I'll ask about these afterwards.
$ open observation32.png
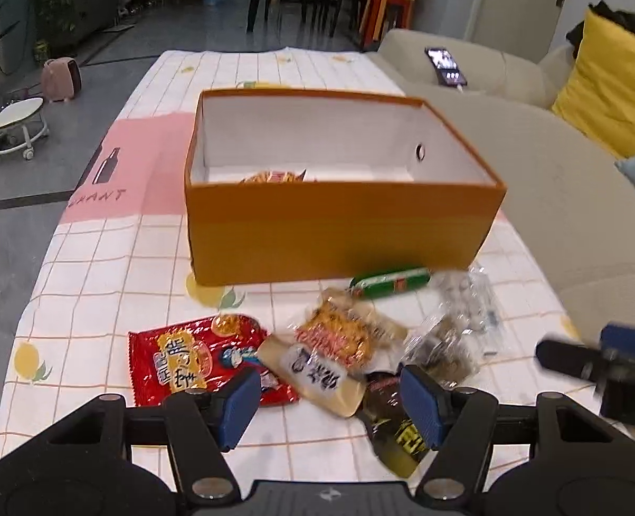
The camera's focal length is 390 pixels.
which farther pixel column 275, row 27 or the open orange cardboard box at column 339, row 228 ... pixel column 275, row 27
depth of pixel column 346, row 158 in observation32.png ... 54 centimetres
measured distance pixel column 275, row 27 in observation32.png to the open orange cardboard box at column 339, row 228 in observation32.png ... 343 centimetres
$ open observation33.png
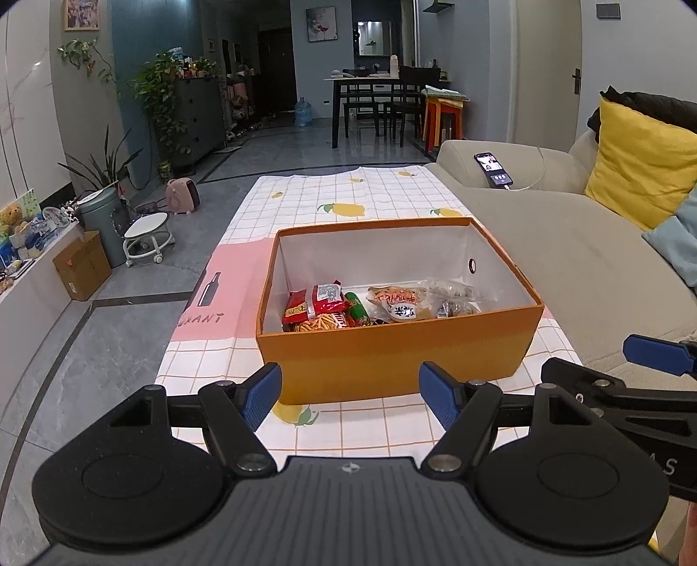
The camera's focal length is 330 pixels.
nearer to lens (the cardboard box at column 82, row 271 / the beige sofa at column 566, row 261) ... the beige sofa
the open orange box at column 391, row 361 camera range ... 32 centimetres
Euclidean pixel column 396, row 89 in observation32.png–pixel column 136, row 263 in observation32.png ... 72 centimetres
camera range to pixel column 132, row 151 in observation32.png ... 53 centimetres
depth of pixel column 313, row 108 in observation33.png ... 445 centimetres
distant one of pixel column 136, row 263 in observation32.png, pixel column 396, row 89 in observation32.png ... pixel column 396, row 89 in observation32.png
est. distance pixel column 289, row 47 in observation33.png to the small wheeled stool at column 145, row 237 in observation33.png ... 496 centimetres
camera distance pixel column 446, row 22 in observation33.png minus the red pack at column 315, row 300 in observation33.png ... 193 centimetres
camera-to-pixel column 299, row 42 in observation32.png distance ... 272 centimetres
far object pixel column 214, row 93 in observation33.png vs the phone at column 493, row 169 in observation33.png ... pixel column 214, row 93 in observation33.png
